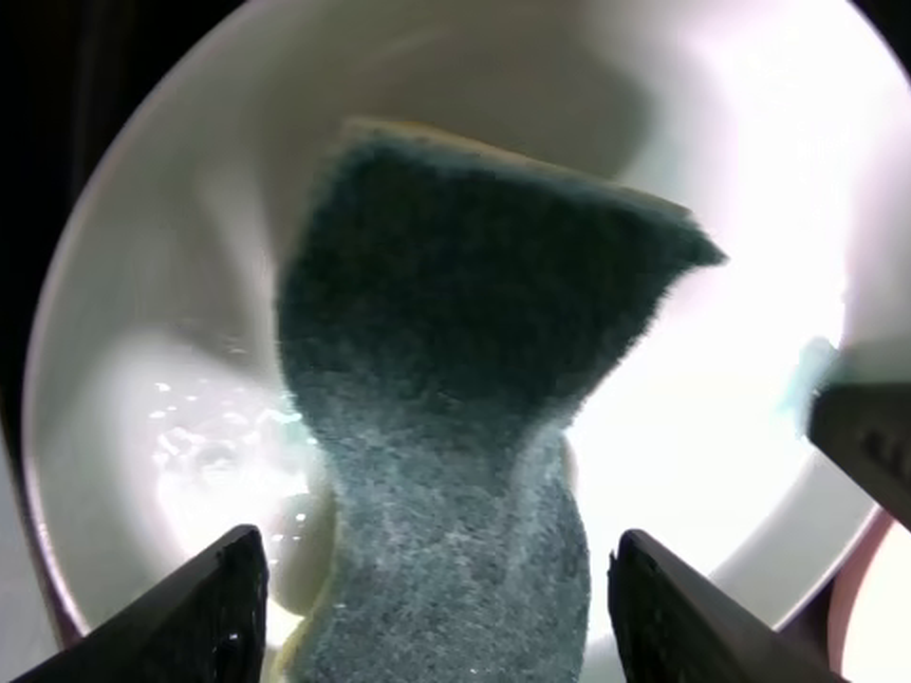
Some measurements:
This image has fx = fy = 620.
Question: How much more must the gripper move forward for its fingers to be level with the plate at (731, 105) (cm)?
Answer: 6.1 cm

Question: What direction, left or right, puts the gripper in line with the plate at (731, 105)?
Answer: right

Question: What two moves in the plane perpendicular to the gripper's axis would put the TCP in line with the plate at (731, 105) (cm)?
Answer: right 6.0 cm; up 6.1 cm

